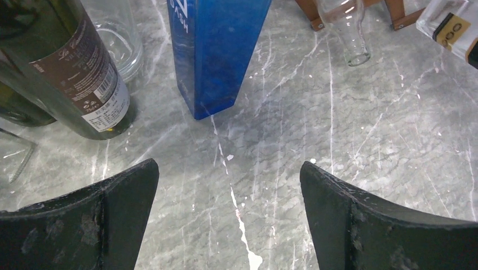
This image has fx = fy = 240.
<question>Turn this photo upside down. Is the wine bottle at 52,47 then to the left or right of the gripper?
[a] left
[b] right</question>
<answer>b</answer>
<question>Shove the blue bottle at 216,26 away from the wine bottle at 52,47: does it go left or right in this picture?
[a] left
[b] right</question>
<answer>b</answer>
